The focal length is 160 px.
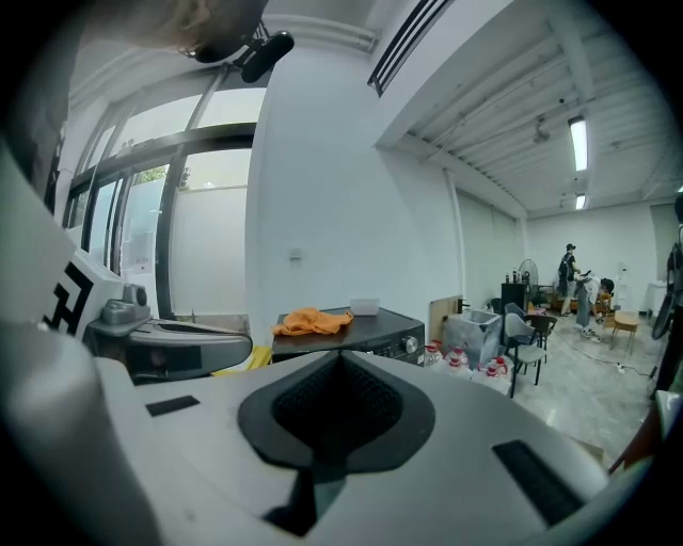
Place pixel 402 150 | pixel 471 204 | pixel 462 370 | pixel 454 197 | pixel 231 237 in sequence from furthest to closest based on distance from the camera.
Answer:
1. pixel 471 204
2. pixel 454 197
3. pixel 402 150
4. pixel 231 237
5. pixel 462 370

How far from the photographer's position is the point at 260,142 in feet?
3.544

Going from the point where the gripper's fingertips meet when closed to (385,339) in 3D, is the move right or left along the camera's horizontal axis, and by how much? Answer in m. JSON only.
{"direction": "right", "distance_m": 0.169}

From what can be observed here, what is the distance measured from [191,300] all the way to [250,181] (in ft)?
3.970

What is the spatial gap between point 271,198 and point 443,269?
185.6 centimetres

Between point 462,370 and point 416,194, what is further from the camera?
point 416,194

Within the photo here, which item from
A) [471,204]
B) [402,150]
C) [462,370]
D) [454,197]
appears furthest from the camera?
[471,204]

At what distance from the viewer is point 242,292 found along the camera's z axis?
1313 millimetres

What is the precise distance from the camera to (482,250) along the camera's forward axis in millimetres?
2139

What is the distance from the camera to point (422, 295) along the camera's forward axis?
5.075 feet

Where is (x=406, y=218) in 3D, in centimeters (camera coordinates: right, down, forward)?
(64.2, -53.1, 148.3)

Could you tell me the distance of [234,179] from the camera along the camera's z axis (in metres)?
1.298

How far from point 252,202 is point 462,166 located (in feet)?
8.802

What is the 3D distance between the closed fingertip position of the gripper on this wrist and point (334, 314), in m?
0.798

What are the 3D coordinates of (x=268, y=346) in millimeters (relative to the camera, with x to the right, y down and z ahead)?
(-568, 583, 1139)

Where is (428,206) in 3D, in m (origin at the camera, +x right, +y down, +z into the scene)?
(0.970, -0.727, 1.588)

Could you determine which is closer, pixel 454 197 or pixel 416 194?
pixel 416 194

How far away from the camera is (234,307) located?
4.266 feet

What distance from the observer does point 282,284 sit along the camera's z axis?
117.3cm

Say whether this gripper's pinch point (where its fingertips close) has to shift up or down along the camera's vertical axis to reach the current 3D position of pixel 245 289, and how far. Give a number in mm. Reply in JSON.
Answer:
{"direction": "down", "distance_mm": 77}

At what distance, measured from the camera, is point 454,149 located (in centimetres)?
156.2

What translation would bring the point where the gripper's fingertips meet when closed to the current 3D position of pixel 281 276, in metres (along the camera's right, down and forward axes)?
(-0.441, -0.016, 1.065)

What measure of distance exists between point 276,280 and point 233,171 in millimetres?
1249

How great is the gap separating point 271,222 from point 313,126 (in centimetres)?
103.8

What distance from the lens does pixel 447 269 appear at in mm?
1676

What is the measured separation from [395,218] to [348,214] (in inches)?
18.69

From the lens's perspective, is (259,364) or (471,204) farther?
(471,204)
